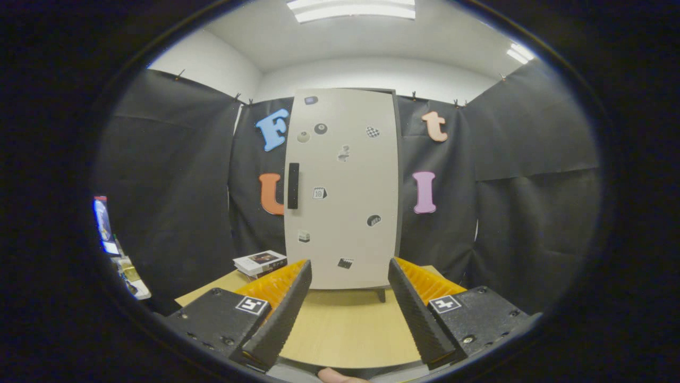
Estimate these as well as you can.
The distance between the lens and the shoe cabinet at [342, 191] is 50 cm.
The image puts the spot at pixel [369, 138] at a depth of 50 cm.
The camera is separated from the spot at pixel [438, 206] by 100 cm.
